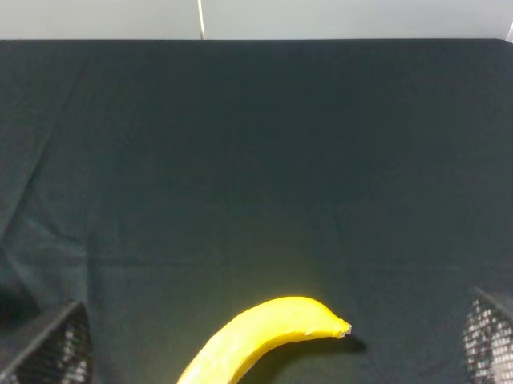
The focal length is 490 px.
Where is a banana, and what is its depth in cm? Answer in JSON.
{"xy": [282, 320], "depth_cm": 36.6}
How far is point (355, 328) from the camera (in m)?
0.410
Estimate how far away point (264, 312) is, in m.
0.369
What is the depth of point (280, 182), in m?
0.518
